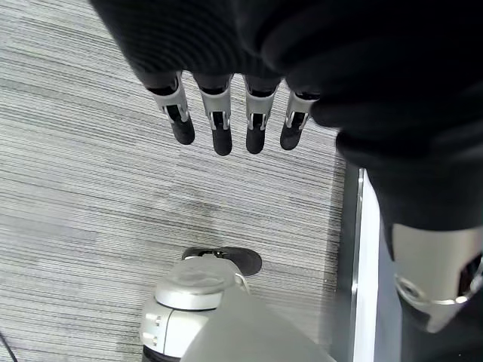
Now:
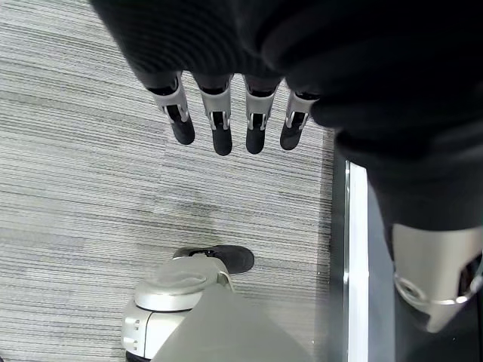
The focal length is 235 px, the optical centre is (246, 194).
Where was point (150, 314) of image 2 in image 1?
[171, 311]
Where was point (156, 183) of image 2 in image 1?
[170, 182]
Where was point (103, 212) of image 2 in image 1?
[117, 207]
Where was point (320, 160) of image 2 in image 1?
[332, 167]
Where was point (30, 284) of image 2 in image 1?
[41, 275]
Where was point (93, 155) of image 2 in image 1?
[111, 152]
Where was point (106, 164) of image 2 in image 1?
[123, 161]
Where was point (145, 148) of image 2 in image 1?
[161, 147]
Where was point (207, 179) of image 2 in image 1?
[220, 181]
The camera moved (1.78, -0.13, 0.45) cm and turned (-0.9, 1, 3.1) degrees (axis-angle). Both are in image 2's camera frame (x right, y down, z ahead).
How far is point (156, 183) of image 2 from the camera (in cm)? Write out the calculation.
Match in image 1: (170, 182)
Lens distortion: small
Without the rotation = (170, 182) rotated by (0.9, -1, -3.1) degrees = (165, 182)
Disparity in x = 165 - 156 = 9 px, too small to triangulate
Depth by eye: about 55.9 cm
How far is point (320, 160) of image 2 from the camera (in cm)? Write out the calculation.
Match in image 1: (332, 167)
Lens distortion: small
Without the rotation = (332, 167) rotated by (0.9, -1, -3.1) degrees = (326, 159)
Disparity in x = 326 - 320 = 6 px, too small to triangulate
Depth by eye: about 68.0 cm
